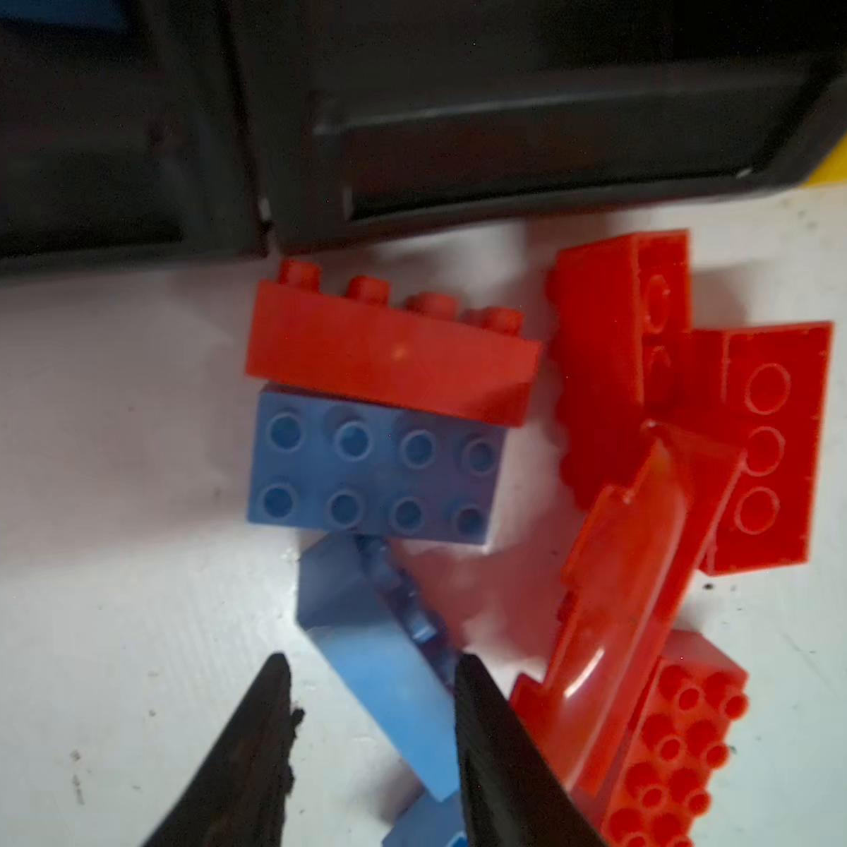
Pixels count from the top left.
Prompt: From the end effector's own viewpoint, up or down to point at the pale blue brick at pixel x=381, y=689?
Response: down

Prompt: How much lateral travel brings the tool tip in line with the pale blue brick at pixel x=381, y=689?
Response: right 0.3 cm

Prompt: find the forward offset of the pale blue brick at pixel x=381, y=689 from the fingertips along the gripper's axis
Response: 1.2 cm

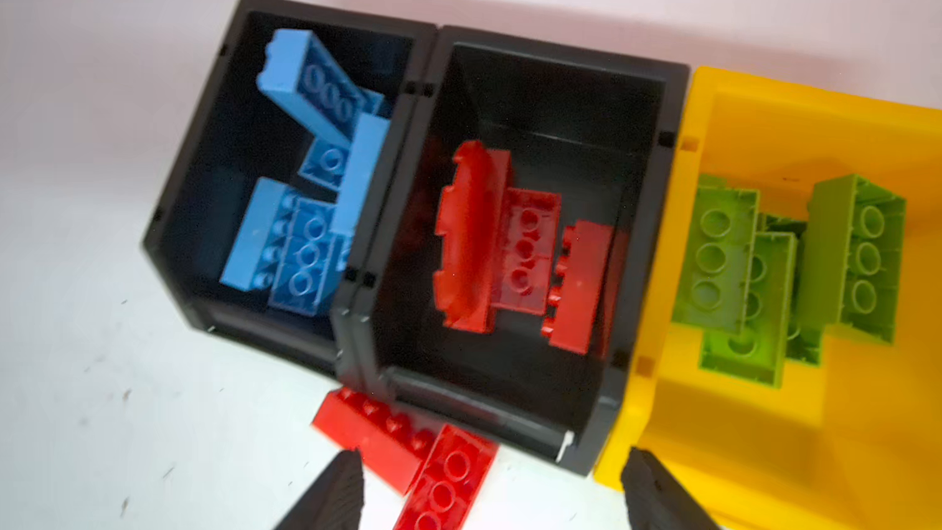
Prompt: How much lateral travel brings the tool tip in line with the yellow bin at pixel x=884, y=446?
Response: right 16.1 cm

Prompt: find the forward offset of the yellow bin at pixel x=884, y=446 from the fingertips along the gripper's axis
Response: 5.9 cm

